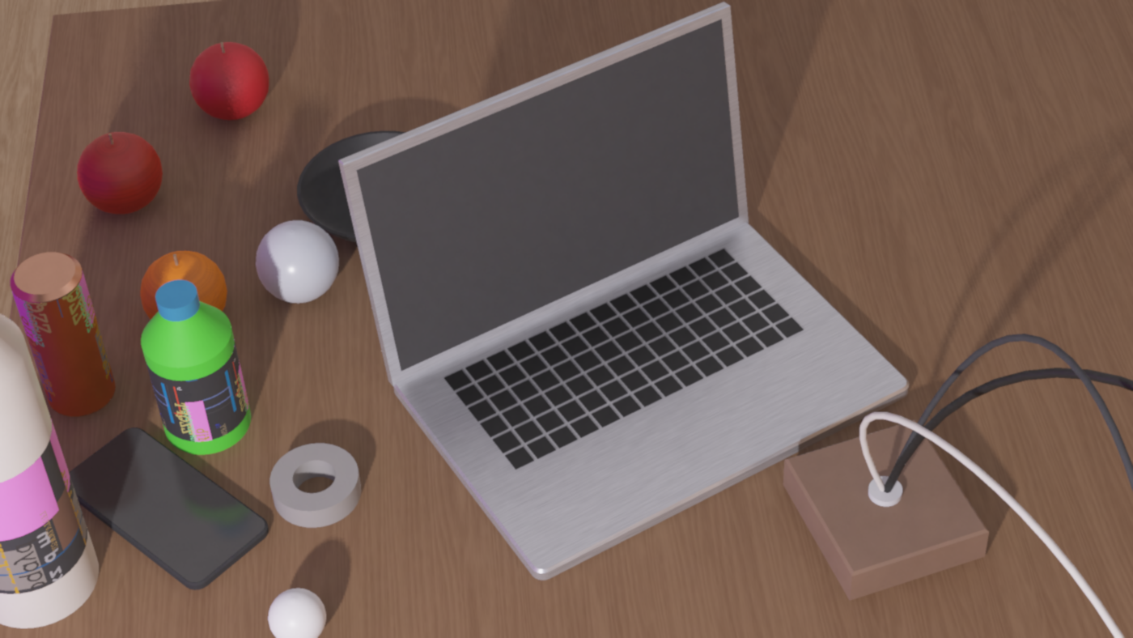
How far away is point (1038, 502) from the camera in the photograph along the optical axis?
148.3cm

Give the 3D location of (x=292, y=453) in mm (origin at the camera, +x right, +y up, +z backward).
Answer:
(-205, -101, -1519)

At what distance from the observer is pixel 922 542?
4.662 ft

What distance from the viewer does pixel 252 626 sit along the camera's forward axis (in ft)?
4.70

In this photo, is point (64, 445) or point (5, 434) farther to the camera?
point (64, 445)

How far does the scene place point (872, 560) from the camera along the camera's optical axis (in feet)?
4.63

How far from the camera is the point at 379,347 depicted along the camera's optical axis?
1.62 meters

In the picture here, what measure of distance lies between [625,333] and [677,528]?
0.628 ft

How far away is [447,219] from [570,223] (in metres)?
0.11

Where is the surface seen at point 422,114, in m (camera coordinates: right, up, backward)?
(-0.130, 0.184, -1.823)

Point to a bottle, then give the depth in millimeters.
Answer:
[195, 372], 1484 millimeters

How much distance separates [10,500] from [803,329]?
620 mm

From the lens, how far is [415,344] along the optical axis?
1.57 meters

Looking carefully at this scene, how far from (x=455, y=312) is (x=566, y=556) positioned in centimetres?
23.0

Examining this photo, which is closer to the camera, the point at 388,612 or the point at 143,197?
the point at 388,612

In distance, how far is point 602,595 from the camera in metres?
1.44

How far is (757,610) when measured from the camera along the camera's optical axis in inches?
56.10
